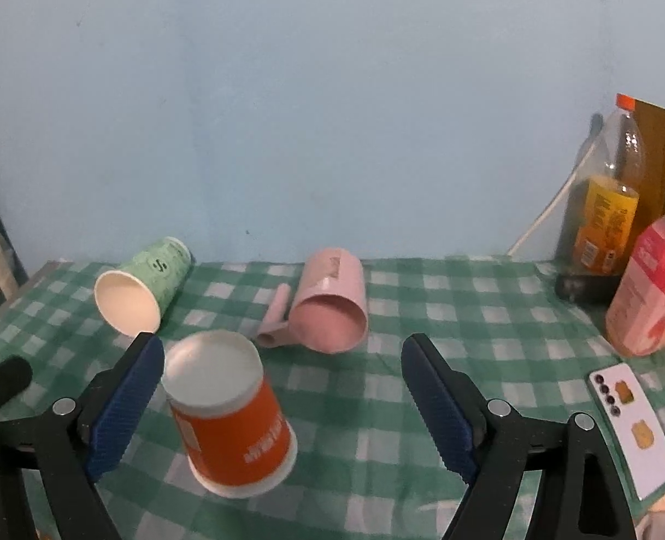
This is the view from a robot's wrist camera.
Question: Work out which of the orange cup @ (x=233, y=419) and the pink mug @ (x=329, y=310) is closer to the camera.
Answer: The orange cup

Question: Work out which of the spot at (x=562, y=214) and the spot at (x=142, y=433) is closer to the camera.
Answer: The spot at (x=142, y=433)

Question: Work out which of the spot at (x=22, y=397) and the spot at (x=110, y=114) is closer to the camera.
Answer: The spot at (x=22, y=397)

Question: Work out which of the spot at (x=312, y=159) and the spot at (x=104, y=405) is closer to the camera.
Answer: The spot at (x=104, y=405)

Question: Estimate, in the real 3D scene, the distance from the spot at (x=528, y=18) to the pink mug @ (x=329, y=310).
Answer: 17.0 inches

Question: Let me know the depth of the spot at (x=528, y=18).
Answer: 10.7 inches

